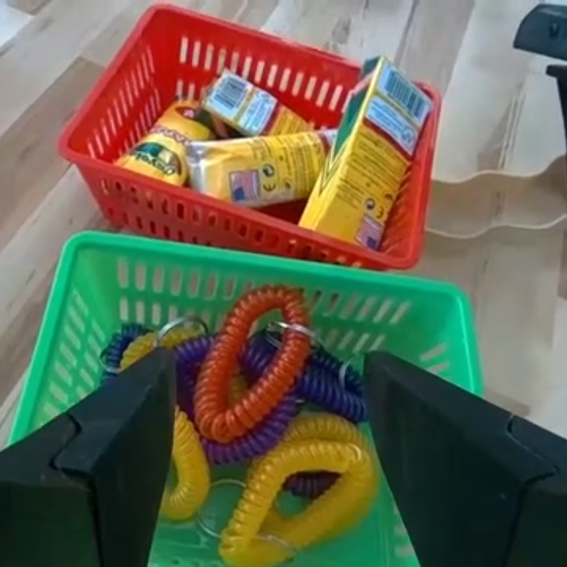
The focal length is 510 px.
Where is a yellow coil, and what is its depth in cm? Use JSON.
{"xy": [323, 446], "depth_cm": 17.7}
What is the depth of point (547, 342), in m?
0.255
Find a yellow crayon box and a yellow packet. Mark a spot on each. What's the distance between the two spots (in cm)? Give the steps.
Yellow crayon box: at (386, 109), depth ~ 23.0 cm
Yellow packet: at (257, 172), depth ~ 22.4 cm
Difference in the image plane ~ 6.6 cm
Depth difference = 23.0 - 22.4 = 0.6 cm
Straight-line distance = sqrt(difference in the image plane**2 + depth difference**2) = sqrt(6.6**2 + 0.6**2) = 6.6 cm
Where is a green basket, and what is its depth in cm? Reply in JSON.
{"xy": [131, 277], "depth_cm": 20.2}
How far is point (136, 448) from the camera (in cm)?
7.5
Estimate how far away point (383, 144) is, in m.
0.230
